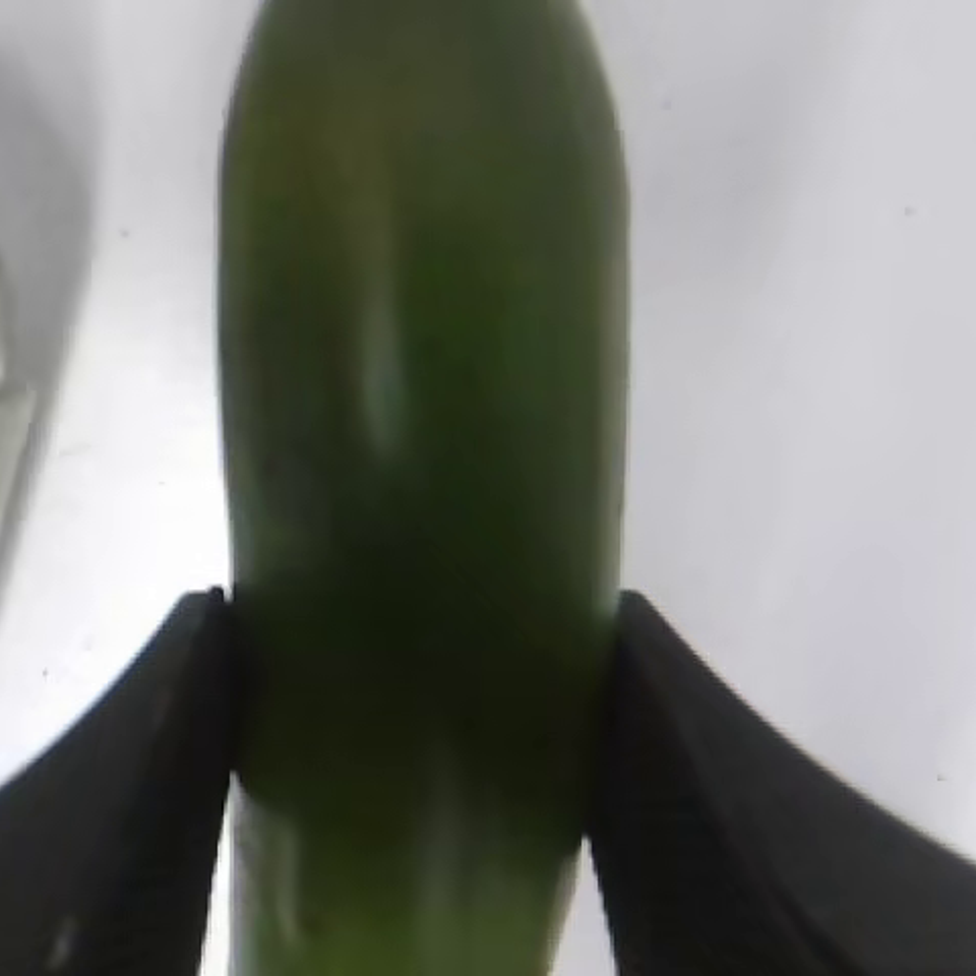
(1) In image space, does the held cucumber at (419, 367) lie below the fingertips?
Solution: No.
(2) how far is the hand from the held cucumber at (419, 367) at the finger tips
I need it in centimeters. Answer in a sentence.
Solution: The straight-line distance between the gripper tips and the held cucumber at (419, 367) is 4.9 centimeters.
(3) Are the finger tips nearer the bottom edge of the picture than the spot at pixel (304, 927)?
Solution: No.
